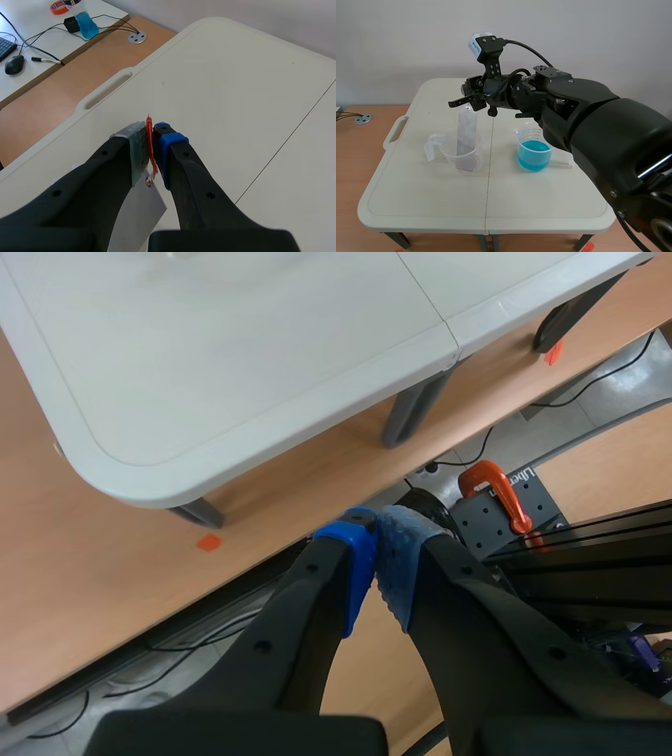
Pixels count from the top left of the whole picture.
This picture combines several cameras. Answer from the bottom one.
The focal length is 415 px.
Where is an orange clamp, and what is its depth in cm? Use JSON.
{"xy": [493, 477], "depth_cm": 48.9}
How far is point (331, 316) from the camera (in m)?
0.297
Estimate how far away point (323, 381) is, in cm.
28.8
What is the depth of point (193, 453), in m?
0.272
